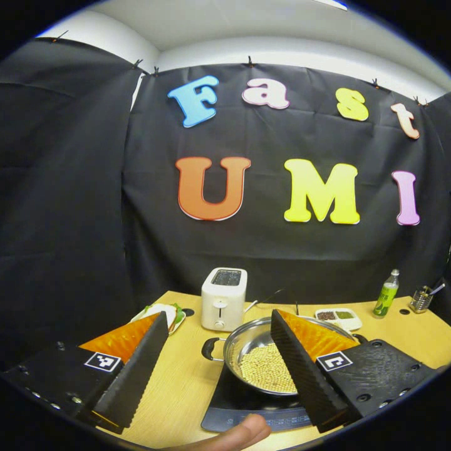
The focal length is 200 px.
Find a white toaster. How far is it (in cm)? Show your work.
Position in the image: (223, 297)
Opposite edges: (201, 297), (244, 301)
Size in pixels = √((244 − 201)² + (301 − 297)²) = 43 px
Actual size ≈ 11.3 cm
Distance = focal length × actual size ÷ size in pixels = 200 × 11.3 ÷ 43 = 52.6 cm
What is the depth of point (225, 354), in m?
0.276
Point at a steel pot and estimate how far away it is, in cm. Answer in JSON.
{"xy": [257, 347], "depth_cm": 35.5}
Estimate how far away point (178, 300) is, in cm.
69.4
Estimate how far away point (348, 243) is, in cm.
70.4
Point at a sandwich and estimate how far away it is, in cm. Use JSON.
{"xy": [171, 311], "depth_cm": 53.2}
